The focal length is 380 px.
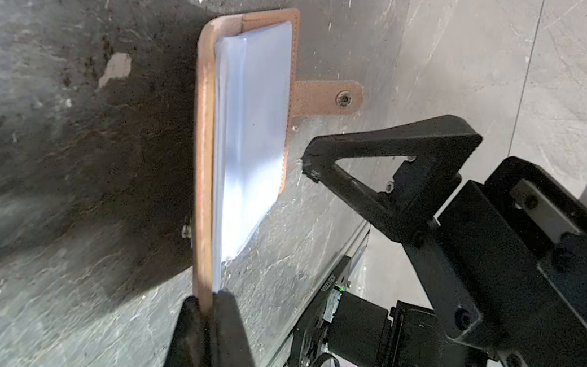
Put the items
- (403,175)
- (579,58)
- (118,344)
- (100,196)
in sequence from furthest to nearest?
(579,58)
(403,175)
(118,344)
(100,196)

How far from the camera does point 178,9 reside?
0.384ft

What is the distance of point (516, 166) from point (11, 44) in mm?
208

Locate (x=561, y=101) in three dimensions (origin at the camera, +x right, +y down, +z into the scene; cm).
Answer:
(38.9, -12.3, 65.8)

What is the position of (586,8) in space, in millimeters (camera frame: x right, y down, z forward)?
(416, -245, 623)

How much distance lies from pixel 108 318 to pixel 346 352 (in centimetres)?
36.9

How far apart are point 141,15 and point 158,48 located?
1.3 centimetres

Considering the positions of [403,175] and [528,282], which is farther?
[403,175]

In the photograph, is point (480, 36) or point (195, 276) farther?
point (480, 36)

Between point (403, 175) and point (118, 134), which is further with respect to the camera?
point (403, 175)

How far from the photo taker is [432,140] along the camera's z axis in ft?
0.634

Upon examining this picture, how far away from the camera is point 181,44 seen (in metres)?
0.124

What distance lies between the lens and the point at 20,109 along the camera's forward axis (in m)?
0.076

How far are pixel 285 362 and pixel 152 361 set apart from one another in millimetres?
247

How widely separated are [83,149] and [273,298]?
231mm

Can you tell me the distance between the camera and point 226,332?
84 millimetres

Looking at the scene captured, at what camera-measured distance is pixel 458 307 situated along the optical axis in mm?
194

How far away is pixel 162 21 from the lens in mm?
111

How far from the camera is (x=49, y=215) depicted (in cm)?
9.2

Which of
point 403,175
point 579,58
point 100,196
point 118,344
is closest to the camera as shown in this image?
point 100,196

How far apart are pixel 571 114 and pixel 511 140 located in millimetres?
80

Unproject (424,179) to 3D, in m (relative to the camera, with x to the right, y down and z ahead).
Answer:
(0.061, -0.004, 0.206)

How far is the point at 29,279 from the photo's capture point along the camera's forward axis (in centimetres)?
9.2
